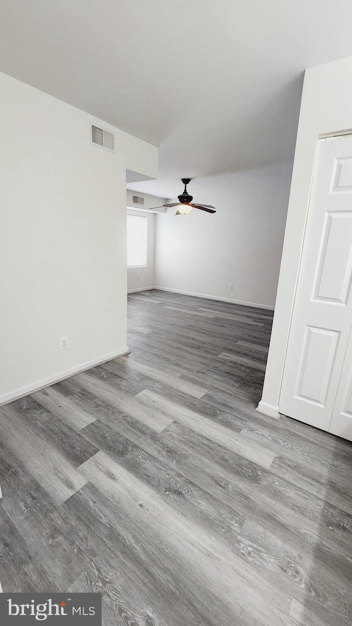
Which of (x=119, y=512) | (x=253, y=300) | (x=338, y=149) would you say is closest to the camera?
(x=119, y=512)

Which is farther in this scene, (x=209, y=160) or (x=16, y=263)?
(x=209, y=160)

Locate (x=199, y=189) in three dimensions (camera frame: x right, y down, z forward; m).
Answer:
(0.50, -2.59, 5.55)

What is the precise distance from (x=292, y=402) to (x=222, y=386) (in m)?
0.70

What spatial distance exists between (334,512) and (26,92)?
11.1 feet

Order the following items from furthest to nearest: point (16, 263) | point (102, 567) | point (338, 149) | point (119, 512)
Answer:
point (16, 263), point (338, 149), point (119, 512), point (102, 567)

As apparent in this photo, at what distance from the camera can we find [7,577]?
109 cm

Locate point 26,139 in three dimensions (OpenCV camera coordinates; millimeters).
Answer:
(-1148, -1325, 2023)

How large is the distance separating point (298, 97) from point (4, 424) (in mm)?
3336

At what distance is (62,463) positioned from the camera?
166cm

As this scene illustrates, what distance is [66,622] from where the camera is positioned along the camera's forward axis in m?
1.00

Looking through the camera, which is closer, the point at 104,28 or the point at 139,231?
the point at 104,28

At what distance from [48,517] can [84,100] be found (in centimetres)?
288

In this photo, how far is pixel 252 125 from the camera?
2516mm

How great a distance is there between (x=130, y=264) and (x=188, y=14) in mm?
5747

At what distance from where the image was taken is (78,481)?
154 cm

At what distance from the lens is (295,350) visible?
6.78 ft

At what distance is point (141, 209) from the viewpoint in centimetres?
647

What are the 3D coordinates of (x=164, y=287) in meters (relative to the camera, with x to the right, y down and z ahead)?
(-0.32, -0.72, 7.59)

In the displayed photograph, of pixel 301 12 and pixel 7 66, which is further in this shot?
pixel 7 66

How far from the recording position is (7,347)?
7.13 feet

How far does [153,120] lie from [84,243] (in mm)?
1310

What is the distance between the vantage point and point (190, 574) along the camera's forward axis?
1.13 meters
